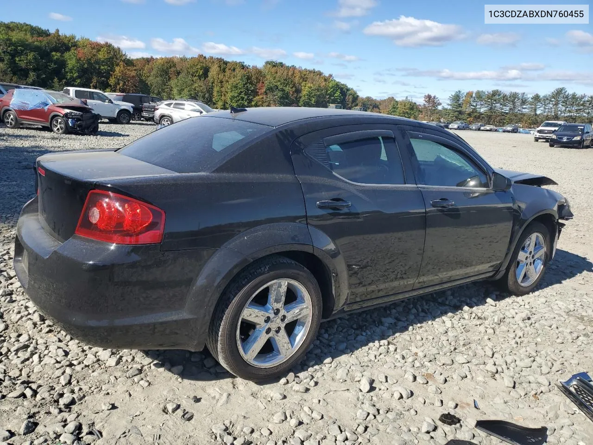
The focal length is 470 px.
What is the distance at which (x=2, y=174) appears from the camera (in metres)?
8.81

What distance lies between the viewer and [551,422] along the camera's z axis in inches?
111

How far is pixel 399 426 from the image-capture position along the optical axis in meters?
2.66

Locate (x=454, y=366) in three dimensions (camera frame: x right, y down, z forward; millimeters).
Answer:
(1123, 1024, 3350)

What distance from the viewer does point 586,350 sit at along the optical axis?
373 centimetres

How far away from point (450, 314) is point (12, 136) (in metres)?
16.1

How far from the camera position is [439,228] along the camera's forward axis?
12.0ft

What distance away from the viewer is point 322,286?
125 inches

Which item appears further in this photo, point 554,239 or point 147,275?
point 554,239

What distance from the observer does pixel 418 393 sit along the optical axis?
299 centimetres

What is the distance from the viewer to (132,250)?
2.38m

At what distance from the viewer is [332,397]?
2.88 m

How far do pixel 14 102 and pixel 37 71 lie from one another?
45.1 m

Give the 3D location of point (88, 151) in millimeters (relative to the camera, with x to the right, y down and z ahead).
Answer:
(-1614, -551, 3646)

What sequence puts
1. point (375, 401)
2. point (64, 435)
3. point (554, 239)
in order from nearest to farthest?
1. point (64, 435)
2. point (375, 401)
3. point (554, 239)

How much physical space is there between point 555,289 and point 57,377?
186 inches

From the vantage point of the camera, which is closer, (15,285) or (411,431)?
(411,431)

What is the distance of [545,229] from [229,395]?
3675 millimetres

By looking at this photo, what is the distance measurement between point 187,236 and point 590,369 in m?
3.08

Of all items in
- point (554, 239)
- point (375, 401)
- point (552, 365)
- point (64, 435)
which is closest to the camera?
point (64, 435)

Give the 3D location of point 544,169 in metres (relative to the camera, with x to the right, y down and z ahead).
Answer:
(8.91, -1.89, 16.89)

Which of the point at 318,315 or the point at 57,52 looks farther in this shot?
the point at 57,52

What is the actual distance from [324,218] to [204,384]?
1270mm
